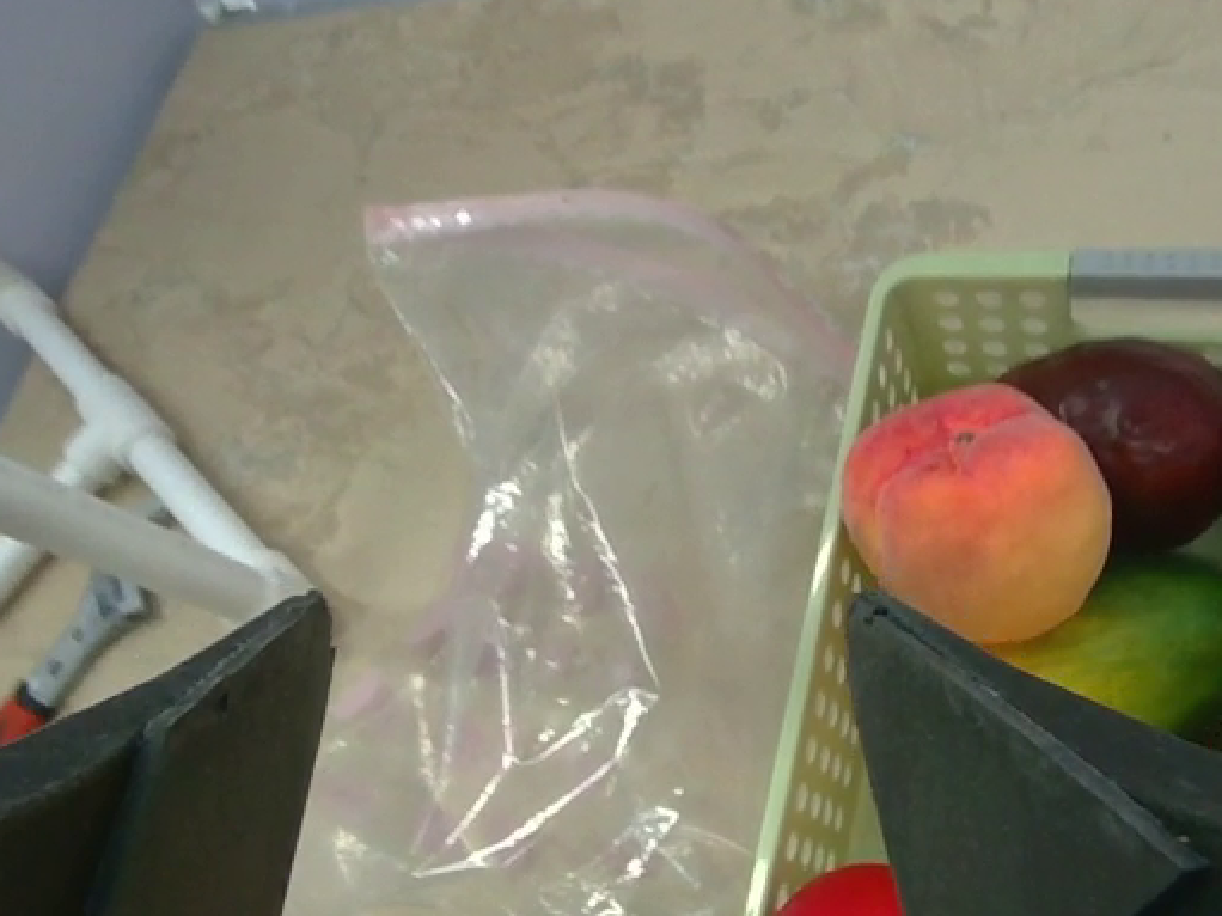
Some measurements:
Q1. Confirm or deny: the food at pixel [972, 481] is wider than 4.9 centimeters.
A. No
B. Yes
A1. B. Yes

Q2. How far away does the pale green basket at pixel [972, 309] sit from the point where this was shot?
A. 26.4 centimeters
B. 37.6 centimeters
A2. B. 37.6 centimeters

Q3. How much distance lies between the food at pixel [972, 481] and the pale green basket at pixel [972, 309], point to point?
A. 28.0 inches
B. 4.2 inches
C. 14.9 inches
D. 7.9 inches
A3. B. 4.2 inches

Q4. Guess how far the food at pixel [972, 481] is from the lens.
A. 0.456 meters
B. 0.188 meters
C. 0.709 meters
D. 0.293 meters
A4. D. 0.293 meters

